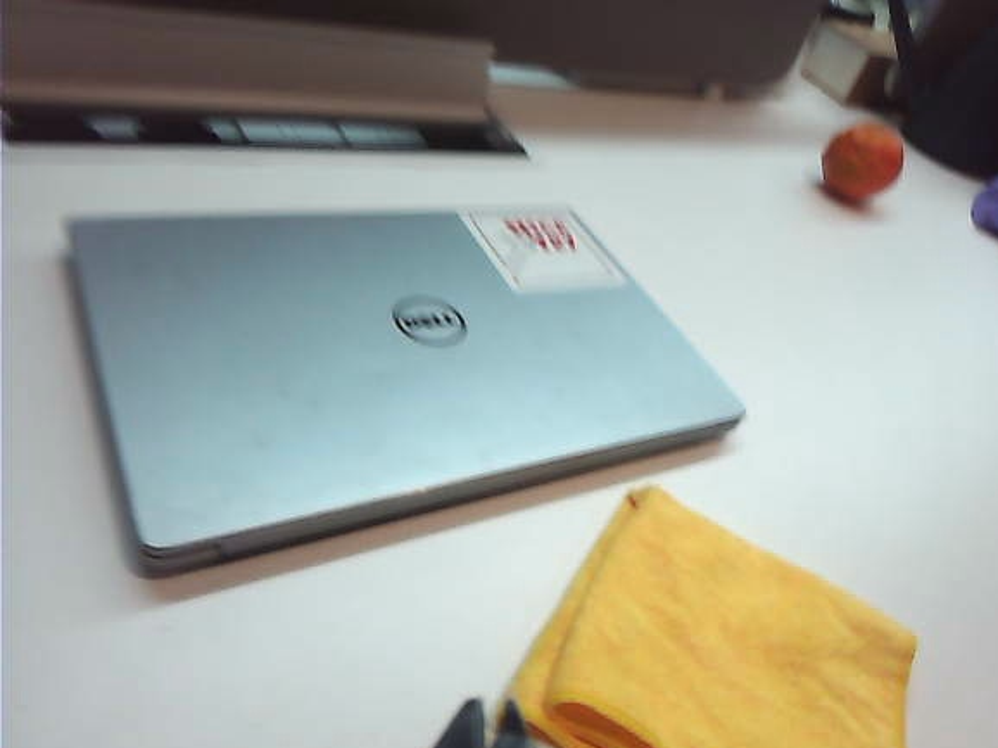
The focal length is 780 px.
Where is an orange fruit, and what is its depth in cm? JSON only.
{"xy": [860, 159], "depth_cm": 76.4}
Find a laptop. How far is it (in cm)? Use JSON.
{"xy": [313, 375], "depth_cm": 38.0}
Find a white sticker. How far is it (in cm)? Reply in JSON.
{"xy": [539, 249], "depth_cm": 52.5}
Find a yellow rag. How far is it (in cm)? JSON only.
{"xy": [712, 686], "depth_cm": 32.7}
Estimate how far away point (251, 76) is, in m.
0.60
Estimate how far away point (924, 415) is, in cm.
55.7
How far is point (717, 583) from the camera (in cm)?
36.7
